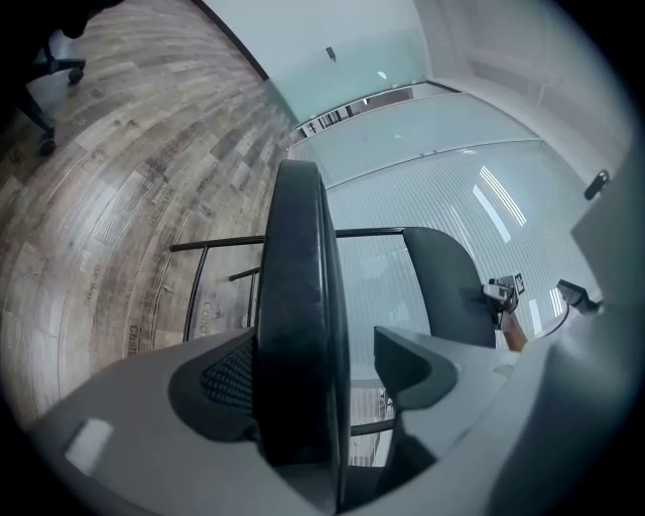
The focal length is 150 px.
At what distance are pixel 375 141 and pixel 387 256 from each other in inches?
35.67

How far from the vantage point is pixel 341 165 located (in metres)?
0.991

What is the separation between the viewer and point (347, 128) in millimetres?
1179

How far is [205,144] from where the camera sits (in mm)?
555

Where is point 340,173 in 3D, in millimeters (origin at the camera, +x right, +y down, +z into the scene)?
(143, -555, 963)

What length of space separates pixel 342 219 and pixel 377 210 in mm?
196

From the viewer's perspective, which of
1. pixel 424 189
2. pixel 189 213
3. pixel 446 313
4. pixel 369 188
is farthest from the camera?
pixel 369 188

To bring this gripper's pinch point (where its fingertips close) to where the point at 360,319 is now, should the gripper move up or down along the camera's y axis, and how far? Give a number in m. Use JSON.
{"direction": "down", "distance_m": 0.222}

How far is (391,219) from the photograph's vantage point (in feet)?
2.254

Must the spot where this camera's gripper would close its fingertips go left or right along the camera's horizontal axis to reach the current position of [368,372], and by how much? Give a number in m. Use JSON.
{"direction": "right", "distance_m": 0.189}

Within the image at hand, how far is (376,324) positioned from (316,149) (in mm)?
1447

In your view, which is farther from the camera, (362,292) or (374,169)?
(374,169)

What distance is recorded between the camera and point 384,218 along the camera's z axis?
2.319 feet

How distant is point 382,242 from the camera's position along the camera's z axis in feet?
2.208

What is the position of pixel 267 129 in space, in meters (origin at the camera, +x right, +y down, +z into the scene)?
(-0.489, -1.190, 1.159)

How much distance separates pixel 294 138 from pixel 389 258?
206.9 cm

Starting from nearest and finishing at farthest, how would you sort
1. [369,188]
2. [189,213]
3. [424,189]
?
[189,213], [424,189], [369,188]

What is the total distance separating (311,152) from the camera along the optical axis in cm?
125.6

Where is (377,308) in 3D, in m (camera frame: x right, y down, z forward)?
(0.240, 0.224, 0.583)

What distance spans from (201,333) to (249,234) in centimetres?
52.9

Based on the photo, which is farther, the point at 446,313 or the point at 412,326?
the point at 412,326

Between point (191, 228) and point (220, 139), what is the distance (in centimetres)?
58.4

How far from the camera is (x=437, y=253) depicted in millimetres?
333

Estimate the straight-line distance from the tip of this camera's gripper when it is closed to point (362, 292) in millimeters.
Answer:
569

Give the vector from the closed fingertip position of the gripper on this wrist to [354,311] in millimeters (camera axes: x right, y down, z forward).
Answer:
(143, 194, 513)

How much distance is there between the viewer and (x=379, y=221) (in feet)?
2.342

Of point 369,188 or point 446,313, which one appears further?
point 369,188
